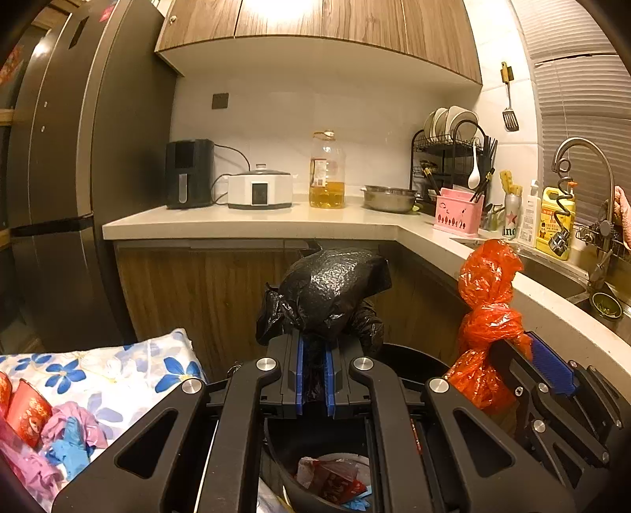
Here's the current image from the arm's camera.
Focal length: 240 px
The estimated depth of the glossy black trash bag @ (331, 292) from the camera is 8.6 cm.
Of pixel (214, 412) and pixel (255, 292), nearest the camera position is pixel (214, 412).
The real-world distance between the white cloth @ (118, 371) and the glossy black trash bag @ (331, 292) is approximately 41.9 cm.
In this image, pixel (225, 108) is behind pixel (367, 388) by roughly 94.6 cm.
